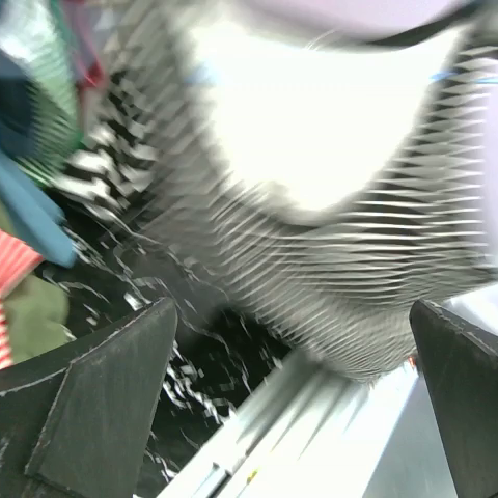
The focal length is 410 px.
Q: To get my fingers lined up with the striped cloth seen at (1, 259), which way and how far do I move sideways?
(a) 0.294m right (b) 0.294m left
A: (b)
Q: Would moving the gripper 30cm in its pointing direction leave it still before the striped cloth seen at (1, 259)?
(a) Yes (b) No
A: (b)
